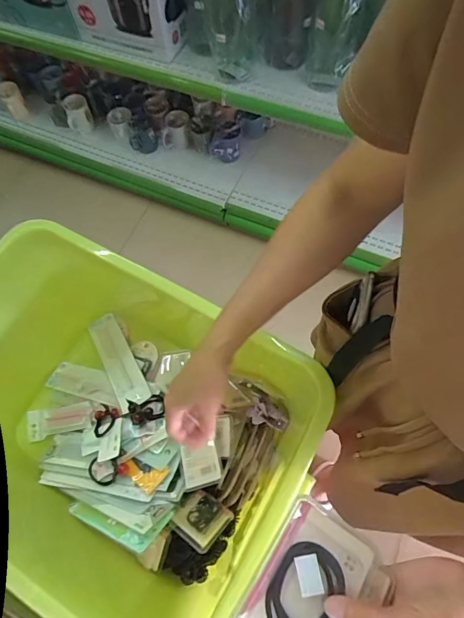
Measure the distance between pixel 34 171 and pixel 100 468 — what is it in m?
1.379

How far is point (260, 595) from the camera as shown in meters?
0.268

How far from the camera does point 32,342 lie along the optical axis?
0.739m

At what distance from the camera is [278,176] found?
1474 mm

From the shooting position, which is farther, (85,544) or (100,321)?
(100,321)

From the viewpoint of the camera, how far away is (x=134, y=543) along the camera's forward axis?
1.819ft

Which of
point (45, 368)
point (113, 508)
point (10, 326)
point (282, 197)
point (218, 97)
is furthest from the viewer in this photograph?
point (282, 197)

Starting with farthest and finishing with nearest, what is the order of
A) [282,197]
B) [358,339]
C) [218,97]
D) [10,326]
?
[282,197] > [218,97] > [10,326] > [358,339]

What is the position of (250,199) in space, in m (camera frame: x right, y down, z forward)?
(0.063, -0.376, 1.321)

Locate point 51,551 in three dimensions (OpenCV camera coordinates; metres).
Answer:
(-0.282, 0.380, 0.604)

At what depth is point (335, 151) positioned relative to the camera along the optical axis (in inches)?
61.01

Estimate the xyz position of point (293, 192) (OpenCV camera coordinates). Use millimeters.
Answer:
(221, -417, 1381)

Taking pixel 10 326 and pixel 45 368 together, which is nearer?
pixel 10 326

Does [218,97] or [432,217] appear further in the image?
[218,97]

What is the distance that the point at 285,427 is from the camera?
670 millimetres

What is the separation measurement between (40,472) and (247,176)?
1.110m

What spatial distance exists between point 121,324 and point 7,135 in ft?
3.825

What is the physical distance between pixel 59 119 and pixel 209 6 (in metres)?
0.801

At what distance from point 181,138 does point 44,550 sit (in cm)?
126.4

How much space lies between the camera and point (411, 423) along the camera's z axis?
35.0 cm

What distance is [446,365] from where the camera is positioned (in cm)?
23.6

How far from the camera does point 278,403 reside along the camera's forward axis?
2.237 feet

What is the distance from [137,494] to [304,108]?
0.908 metres
